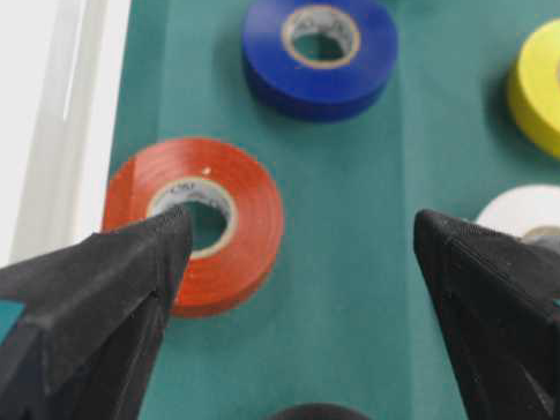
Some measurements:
The distance separating the surface at [7, 24] and the surface at [456, 310] is roughly 11.3 inches.
Going straight from the surface at [267, 180] to the surface at [423, 405] covers 4.4 inches.
In camera coordinates, the surface at [423, 405] has a depth of 11.7 inches.
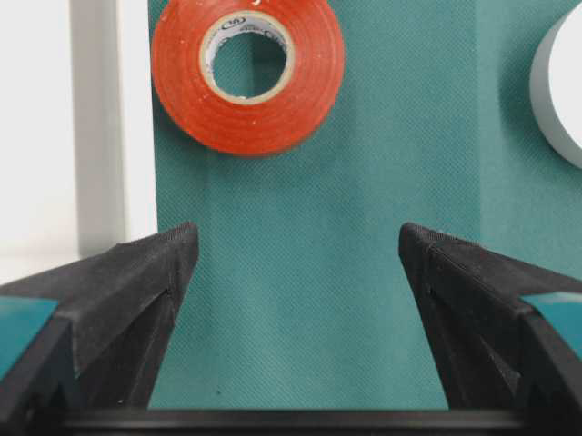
The distance separating the surface at [445, 374] and the surface at [258, 371] is roughly 4.7 inches.
Going straight from the surface at [255, 287] to the surface at [236, 282] covers 0.3 inches.
In camera coordinates, the surface at [445, 374] has a depth of 5.2 inches.
